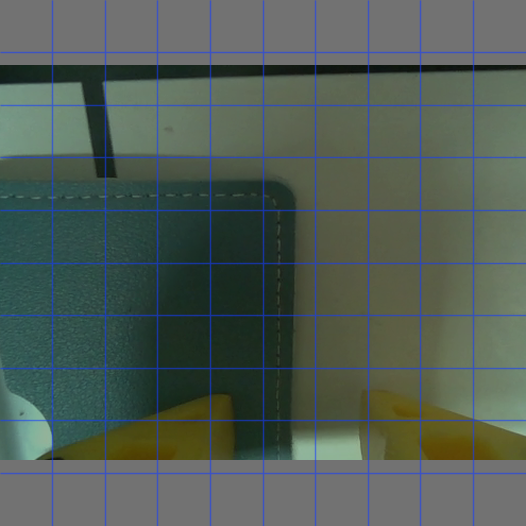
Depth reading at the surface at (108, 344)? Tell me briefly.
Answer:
The scene depth at the surface at (108, 344) is 9.1 cm.
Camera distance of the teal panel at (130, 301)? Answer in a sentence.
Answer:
Along the camera's viewing axis, the teal panel at (130, 301) is 8.8 cm out.
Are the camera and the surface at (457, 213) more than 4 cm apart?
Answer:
yes
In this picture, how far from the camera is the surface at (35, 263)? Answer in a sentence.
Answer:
The surface at (35, 263) lies at roughly 8.6 cm from the camera.
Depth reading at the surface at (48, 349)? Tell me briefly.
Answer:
The surface at (48, 349) is at a depth of 9.1 cm.
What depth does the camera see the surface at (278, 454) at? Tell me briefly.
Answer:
The depth of the surface at (278, 454) is 9.9 cm.
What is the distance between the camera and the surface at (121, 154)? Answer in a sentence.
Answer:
From the viewpoint of this photo, the surface at (121, 154) is 8.2 cm away.
